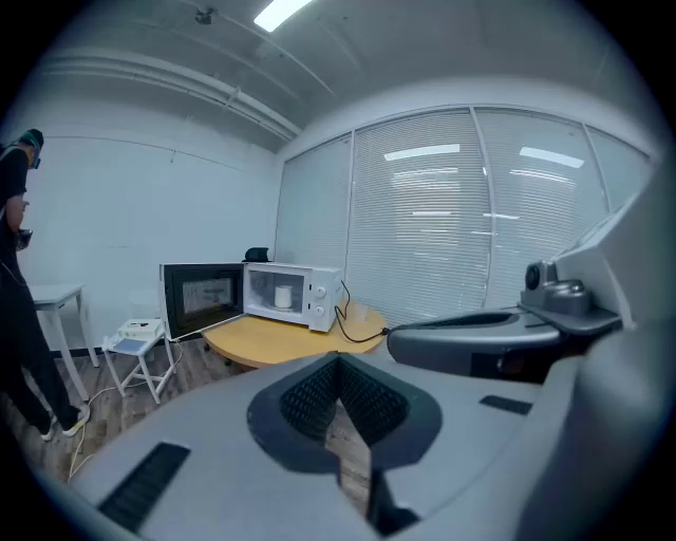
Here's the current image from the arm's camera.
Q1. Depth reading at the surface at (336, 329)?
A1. 69.5 cm

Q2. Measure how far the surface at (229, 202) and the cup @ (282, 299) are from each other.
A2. 186.8 cm

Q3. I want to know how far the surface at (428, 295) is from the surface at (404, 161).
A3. 108.7 cm

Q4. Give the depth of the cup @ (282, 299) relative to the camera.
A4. 73.2 cm

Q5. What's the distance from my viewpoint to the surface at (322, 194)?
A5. 162.5 cm

